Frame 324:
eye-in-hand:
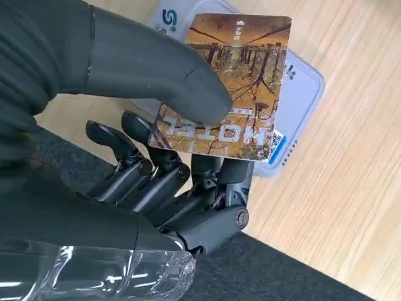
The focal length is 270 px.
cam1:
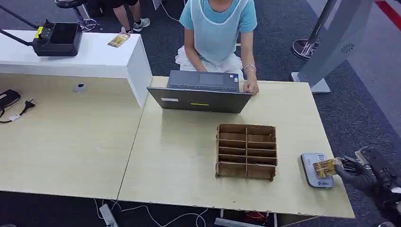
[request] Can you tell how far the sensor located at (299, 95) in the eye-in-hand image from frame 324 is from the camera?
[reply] 7.3 in
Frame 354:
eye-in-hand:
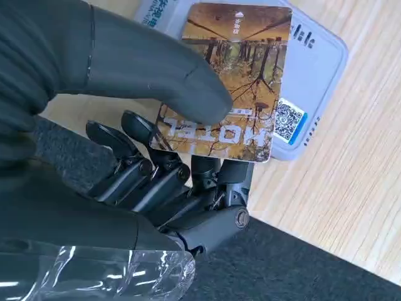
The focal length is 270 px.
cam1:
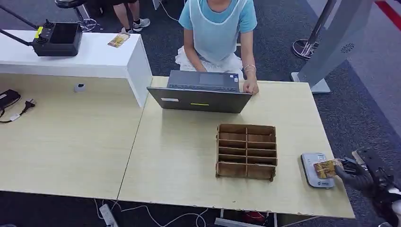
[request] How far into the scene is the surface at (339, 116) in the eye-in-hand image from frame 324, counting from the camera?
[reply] 8.8 in
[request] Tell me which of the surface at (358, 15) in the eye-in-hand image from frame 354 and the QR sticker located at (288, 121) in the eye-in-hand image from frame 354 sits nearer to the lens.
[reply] The QR sticker located at (288, 121) in the eye-in-hand image from frame 354
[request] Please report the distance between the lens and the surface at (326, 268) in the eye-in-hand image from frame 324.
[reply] 9.3 in
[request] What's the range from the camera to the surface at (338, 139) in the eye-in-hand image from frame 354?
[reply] 8.0 in
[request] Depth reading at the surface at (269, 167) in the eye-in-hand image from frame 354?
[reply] 7.9 in
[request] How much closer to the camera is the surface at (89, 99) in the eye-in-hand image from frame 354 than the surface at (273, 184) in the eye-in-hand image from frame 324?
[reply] 1.3 in
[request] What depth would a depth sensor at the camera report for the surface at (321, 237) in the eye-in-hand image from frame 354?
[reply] 8.3 in
